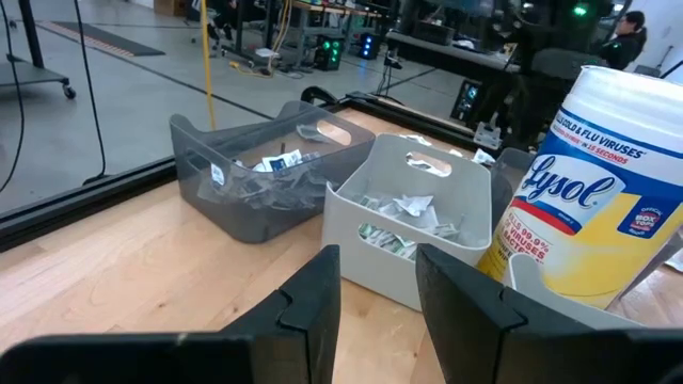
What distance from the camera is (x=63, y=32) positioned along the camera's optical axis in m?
3.26

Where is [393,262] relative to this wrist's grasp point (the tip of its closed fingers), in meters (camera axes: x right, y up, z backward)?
(0.028, -0.034, -0.162)

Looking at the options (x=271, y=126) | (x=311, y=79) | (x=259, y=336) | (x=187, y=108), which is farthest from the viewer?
(x=311, y=79)

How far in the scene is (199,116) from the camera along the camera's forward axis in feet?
7.83

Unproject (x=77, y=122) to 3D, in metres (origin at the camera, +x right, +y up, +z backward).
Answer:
(-1.561, 0.427, -1.997)

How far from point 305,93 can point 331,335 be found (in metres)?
0.67

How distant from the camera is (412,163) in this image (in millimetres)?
451

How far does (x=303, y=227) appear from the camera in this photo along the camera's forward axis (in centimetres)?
35.7

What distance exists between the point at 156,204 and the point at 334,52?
4.12 meters

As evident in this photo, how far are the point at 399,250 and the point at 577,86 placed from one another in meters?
0.17

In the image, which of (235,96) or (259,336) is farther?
(235,96)

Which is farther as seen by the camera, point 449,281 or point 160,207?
point 160,207

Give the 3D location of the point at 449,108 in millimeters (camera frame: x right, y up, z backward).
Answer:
(1166, 963, -3821)

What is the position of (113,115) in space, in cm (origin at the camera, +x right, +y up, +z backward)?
(-143.5, 49.4, -212.7)

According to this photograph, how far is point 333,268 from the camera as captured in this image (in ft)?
0.29

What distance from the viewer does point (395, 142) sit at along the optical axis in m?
0.43

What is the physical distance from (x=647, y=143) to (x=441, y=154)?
21.7cm

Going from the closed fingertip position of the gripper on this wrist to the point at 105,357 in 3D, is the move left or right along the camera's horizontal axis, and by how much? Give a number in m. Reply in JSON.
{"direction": "left", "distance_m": 0.035}

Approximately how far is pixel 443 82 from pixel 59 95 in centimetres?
380.8

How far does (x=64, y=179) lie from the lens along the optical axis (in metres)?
1.54

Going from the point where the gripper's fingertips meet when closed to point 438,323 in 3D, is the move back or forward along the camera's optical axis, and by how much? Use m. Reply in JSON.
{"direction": "back", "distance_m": 0.022}

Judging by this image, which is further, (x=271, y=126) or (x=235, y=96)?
(x=235, y=96)

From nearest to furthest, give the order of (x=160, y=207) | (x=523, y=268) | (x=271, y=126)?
(x=523, y=268)
(x=160, y=207)
(x=271, y=126)

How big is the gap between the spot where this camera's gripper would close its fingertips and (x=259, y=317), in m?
0.05

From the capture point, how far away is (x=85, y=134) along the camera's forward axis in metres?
1.91

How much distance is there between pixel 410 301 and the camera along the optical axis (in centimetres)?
28.1

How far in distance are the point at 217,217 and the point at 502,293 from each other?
291 mm
